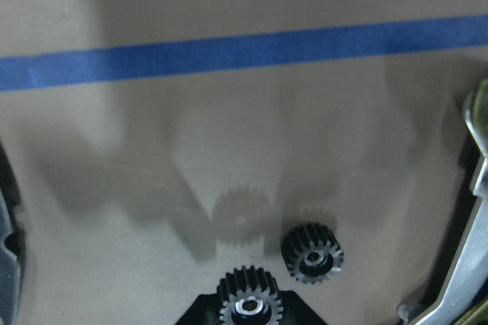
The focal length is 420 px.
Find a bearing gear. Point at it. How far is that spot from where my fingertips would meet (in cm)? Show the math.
Where the fingertips would meet: at (245, 312), depth ≈ 16.0 cm
Bearing gear: at (251, 309), depth ≈ 14.3 cm
Ahead = object depth − fingertip depth = 14.3 − 16.0 = -1.7 cm
Right of the fingertips ≈ 0.1 cm
Down from the fingertips ≈ -0.7 cm
Straight-line distance = √(ahead² + right² + down²) = √((-1.7)² + 0.1² + (-0.7)²) = 1.8 cm
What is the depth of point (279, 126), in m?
0.139
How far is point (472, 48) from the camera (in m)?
0.133
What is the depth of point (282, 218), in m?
0.158
